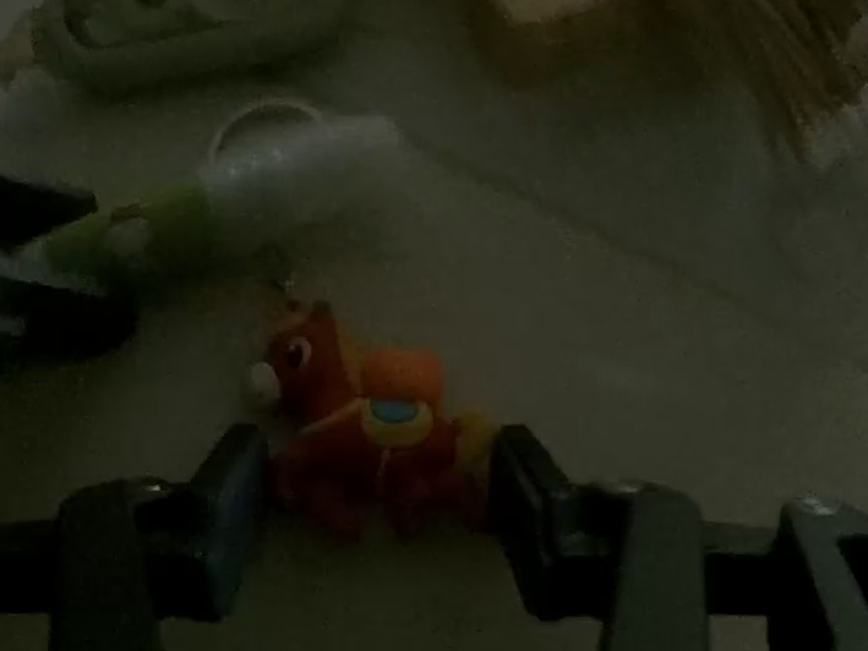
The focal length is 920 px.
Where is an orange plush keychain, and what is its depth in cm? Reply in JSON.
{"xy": [372, 439], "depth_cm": 14.3}
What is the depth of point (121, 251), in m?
0.177
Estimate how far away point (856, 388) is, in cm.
17.5
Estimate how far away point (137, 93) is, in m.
0.220
